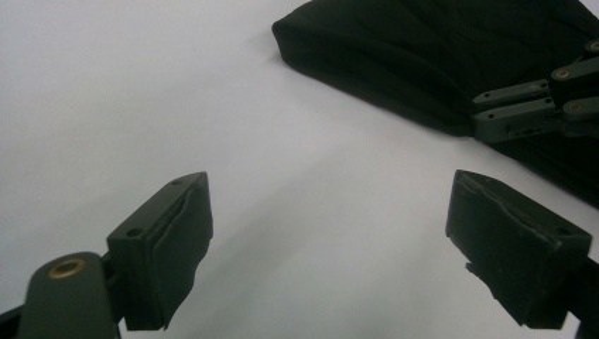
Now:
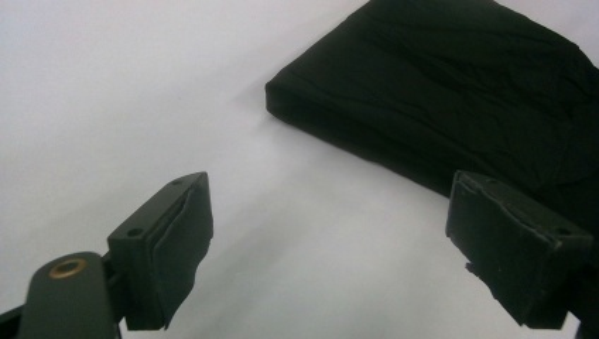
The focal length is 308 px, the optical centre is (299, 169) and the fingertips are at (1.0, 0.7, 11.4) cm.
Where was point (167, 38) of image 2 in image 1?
out of view
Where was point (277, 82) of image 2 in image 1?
[286, 22]
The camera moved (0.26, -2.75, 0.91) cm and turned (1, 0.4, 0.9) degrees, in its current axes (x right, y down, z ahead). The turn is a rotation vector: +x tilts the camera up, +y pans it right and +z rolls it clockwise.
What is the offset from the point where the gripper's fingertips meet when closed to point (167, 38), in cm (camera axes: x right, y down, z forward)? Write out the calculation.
Same point in image 1: out of view, so can't triangulate
Depth by eye ~ 19.4 cm
Right of the camera = (x - centre x) * depth / focal length = (167 - 299) * 19.4 / 308 = -8.3 cm
Down from the camera = (y - centre y) * depth / focal length = (38 - 169) * 19.4 / 308 = -8.3 cm
From the fingertips = (right, down, depth) - fingertips = (-8.3, -8.3, 19.4) - (1.0, 0.7, 11.4) = (-9.3, -9.0, 8.0) cm
Between the fingers? no
